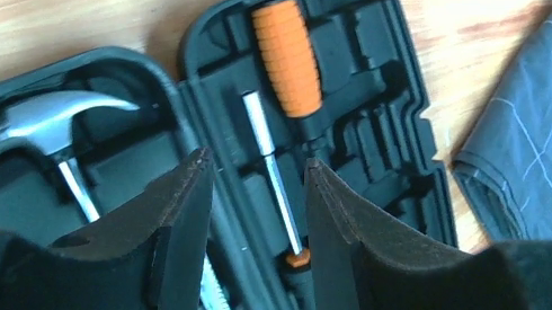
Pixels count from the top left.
Does the distance from the fingertips to the case at pixel (368,132), in a straight line, come to more than 0.3 m? Answer in JSON. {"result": false}
Is the orange handle at pixel (283,40) positioned right of where the gripper is? Answer in JSON. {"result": true}
Given the case at pixel (368,132), is the orange handle at pixel (283,40) down or up from it in the picture? Answer in JSON. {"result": "up"}
